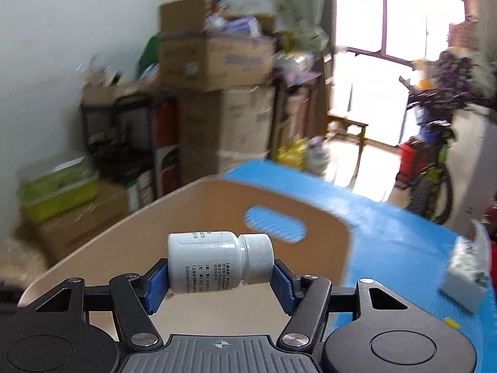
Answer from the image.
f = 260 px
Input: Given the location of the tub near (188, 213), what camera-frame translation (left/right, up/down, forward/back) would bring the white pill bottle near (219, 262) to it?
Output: 4.0 cm left / 1.8 cm up / 20.0 cm forward
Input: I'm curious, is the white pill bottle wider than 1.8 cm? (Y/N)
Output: Y
